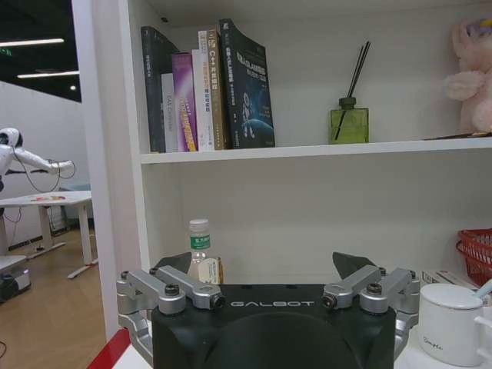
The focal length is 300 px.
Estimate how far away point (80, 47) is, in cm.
69.1
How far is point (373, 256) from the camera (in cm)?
81.5
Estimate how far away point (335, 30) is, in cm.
75.0
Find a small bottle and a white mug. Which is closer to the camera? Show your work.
Small bottle: at (349, 121), depth ~ 74.5 cm
White mug: at (451, 320), depth ~ 45.5 cm
Comparison: 45.5 < 74.5
Answer: white mug
